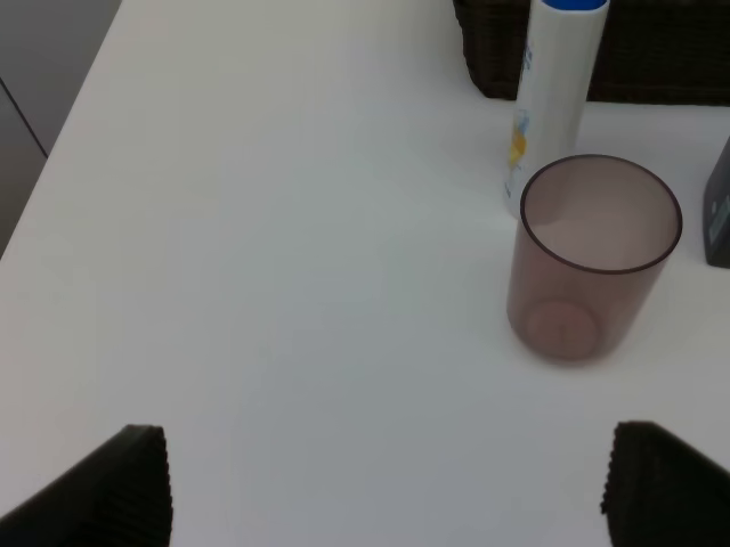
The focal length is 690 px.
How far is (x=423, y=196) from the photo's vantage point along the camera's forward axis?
1.426ft

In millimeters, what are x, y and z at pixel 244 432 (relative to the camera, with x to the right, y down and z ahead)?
(-60, 81, 350)

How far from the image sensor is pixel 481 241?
1.351 ft

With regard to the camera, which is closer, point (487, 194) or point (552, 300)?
point (552, 300)

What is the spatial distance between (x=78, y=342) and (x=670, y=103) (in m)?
0.40

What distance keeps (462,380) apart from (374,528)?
0.09 metres

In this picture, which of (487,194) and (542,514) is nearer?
(542,514)

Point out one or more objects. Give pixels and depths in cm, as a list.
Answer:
- white blue-capped bottle (553,90): 34.2 cm
- mauve cup (592,256): 36.1 cm
- dark green square bottle (719,211): 38.3 cm

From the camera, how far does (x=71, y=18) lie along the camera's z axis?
71.6 cm

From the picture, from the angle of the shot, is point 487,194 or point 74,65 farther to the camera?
point 74,65

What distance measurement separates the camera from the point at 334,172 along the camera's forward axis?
0.45 m

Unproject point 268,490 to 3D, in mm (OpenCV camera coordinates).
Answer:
(-45, 105, 332)

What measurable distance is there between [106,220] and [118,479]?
0.37 m

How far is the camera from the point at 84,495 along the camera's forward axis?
8.7 centimetres

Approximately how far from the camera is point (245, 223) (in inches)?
16.87

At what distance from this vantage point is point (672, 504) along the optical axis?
95 mm

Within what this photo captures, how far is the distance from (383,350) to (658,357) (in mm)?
142

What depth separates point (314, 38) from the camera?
530 mm
